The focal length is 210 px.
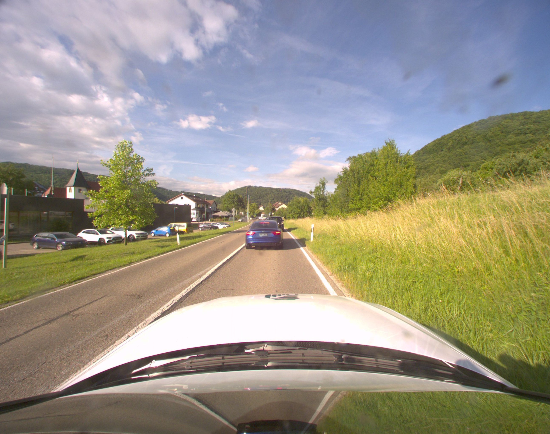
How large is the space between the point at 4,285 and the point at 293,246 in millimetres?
9710

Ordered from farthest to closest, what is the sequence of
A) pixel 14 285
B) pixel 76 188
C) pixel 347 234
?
pixel 76 188 > pixel 347 234 > pixel 14 285

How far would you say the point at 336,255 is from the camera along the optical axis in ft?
22.8

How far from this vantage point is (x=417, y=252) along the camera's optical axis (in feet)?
17.4

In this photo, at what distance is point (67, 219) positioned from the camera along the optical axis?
94.2ft

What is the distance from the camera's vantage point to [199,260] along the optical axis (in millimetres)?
7422

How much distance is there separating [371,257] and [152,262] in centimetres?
723

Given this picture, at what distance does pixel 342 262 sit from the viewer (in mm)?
6050

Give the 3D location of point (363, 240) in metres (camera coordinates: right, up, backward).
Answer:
(3.60, -1.03, -8.76)

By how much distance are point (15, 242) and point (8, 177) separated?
47.9 meters

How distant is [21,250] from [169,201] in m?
63.7

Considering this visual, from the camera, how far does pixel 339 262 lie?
6.07 m

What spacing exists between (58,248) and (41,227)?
477 inches

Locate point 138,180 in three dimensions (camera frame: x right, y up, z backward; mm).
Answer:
(-10679, 2676, -15613)

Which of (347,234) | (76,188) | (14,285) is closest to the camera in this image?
(14,285)

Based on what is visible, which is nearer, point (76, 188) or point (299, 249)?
point (299, 249)

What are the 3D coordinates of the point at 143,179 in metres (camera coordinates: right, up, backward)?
(-10.58, 2.78, -16.13)

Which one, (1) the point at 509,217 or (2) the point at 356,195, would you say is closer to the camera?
(1) the point at 509,217

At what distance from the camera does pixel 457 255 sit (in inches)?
173

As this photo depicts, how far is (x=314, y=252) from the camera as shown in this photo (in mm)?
8396

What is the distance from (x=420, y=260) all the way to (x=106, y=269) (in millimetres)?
8688

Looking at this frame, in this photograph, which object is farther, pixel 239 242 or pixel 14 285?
pixel 239 242

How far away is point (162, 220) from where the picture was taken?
150 ft
